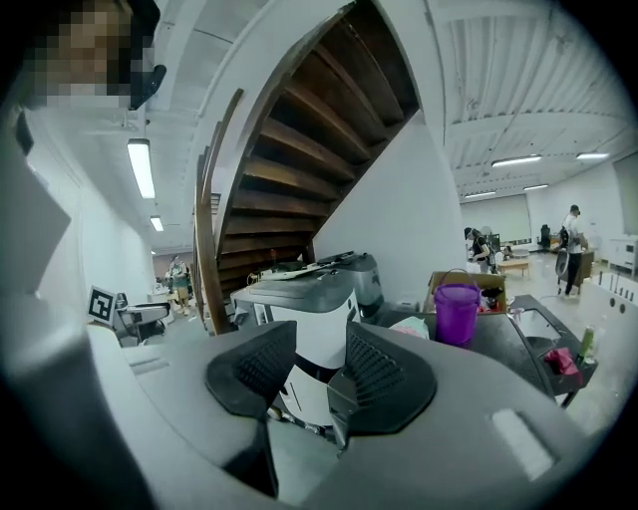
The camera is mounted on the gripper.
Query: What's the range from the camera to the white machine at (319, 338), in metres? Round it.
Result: 0.57 metres
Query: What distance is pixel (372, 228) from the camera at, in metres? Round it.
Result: 1.58 metres
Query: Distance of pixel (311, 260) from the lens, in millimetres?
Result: 2204 millimetres
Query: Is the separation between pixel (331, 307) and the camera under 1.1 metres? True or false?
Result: True
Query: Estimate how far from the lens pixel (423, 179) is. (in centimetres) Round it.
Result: 122 centimetres
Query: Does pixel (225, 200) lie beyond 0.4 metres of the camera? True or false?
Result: True
